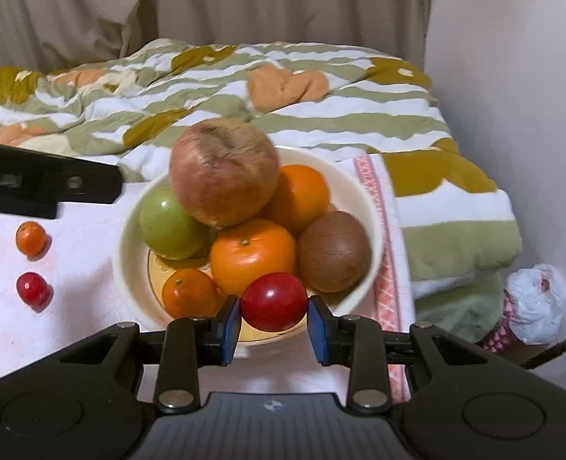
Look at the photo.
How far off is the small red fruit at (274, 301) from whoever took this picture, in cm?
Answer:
About 13.3 cm.
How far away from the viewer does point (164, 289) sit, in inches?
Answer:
About 8.1 in.
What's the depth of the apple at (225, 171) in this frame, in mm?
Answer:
About 179 mm.
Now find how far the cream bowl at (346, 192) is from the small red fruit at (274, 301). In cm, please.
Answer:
About 15.8 cm.
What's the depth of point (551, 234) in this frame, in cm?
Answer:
About 51.0 cm.
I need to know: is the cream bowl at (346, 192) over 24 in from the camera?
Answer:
No.
